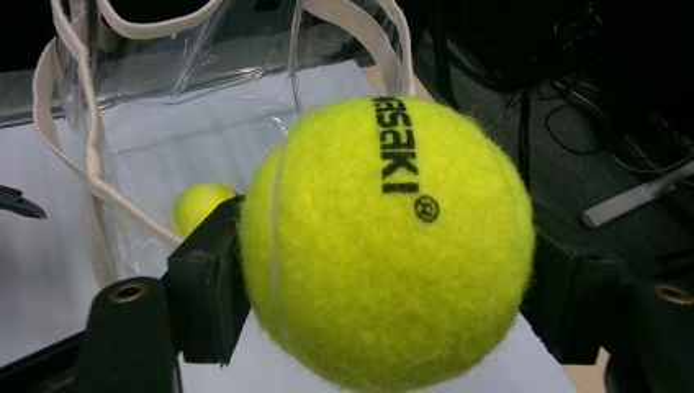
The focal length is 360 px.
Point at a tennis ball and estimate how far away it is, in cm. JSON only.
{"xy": [387, 233], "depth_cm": 6.1}
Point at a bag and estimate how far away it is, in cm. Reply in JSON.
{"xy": [182, 102], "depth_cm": 41.6}
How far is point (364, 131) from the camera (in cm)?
7.0
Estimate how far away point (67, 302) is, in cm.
31.0
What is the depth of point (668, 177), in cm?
133.1
